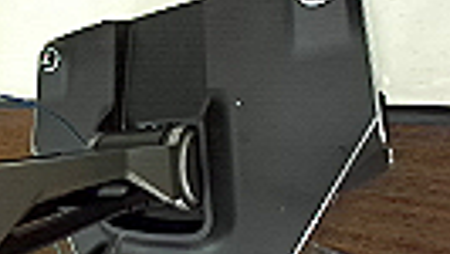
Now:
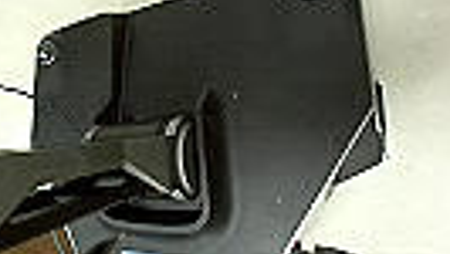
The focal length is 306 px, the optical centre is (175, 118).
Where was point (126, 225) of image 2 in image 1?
[129, 234]
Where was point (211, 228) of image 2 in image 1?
[214, 238]
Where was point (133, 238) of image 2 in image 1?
[135, 246]
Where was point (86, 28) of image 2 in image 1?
[89, 35]
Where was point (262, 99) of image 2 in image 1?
[265, 109]
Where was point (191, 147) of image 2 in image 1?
[194, 157]
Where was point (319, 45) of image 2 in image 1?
[323, 55]
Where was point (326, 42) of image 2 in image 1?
[330, 52]
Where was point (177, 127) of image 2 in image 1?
[181, 134]
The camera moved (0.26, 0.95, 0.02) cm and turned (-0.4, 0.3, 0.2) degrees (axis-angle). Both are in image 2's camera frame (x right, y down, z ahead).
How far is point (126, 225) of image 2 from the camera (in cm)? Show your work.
In image 1: (129, 234)
Lens distortion: small
Corrected for the turn = (129, 234) rotated by (0.4, -0.3, -0.2) degrees = (128, 232)
Parallax in y = 232 − 225 = 7 px, too small to triangulate
Estimated depth ≈ 49.8 cm
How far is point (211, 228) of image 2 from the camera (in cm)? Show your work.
In image 1: (214, 238)
Lens distortion: small
Corrected for the turn = (214, 238) rotated by (0.4, -0.3, -0.2) degrees = (213, 235)
Parallax in y = 235 − 228 = 7 px, too small to triangulate
Estimated depth ≈ 44.4 cm
